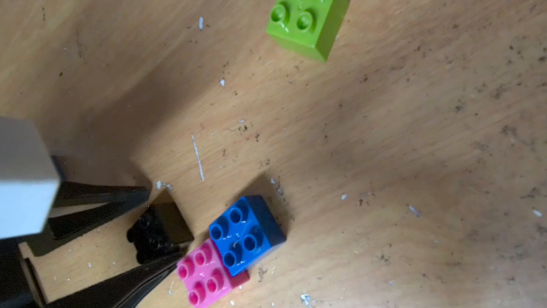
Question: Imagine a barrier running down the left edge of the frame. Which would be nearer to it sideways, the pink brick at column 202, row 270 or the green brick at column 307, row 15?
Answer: The pink brick.

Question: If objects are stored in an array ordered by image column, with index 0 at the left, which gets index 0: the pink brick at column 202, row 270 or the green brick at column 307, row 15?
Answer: The pink brick.

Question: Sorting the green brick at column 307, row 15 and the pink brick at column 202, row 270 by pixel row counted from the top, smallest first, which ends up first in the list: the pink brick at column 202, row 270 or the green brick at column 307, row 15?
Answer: The green brick.

